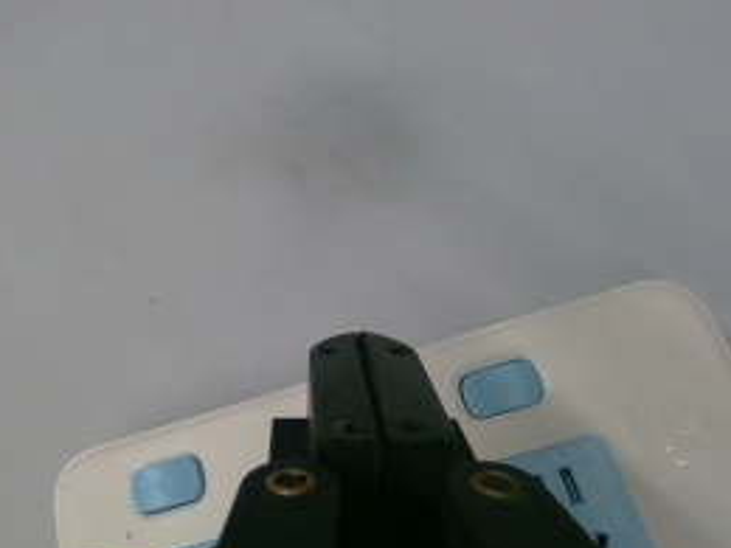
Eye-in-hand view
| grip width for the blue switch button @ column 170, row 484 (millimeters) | 12 |
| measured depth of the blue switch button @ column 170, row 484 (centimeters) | 15.2 |
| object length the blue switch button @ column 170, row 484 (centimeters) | 1.8 |
